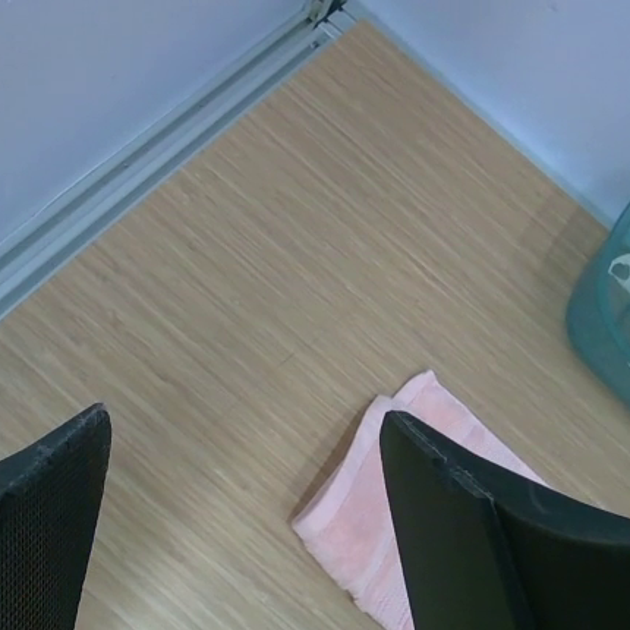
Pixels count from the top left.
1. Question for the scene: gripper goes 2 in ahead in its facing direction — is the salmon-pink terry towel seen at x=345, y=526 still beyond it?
yes
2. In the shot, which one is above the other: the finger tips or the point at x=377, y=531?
the finger tips
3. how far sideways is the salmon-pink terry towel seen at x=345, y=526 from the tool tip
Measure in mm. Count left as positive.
-65
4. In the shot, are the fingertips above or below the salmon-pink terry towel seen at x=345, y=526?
above
